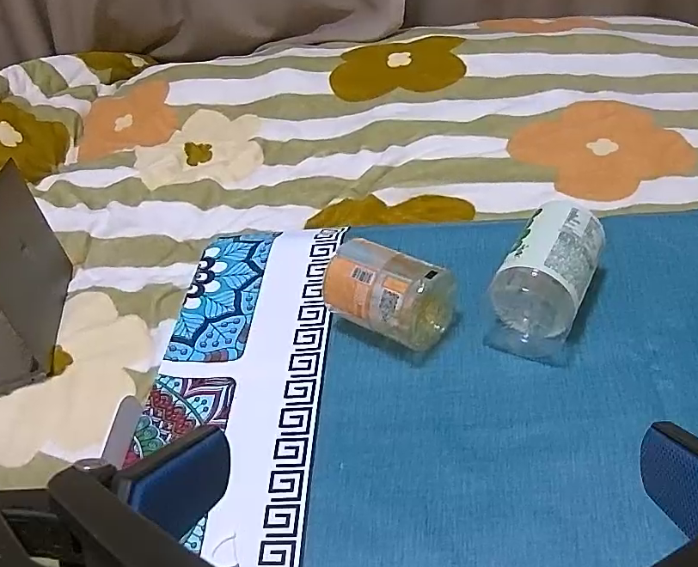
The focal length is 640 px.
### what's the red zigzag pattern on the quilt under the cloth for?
it's not red zigzags, it's green and white stripes with flowers

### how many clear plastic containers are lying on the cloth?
two

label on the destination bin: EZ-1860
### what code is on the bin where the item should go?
EZ-1860

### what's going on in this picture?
two clear plastic containers with labels are lying on their sides on a teal cloth with a patterned border, spread over a striped flowery quilt, with gripper jaws at the bottom edges.

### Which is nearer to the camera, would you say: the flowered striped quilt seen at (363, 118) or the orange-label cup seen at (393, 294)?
For the flowered striped quilt seen at (363, 118) versus the orange-label cup seen at (393, 294), closer to the camera is the orange-label cup.

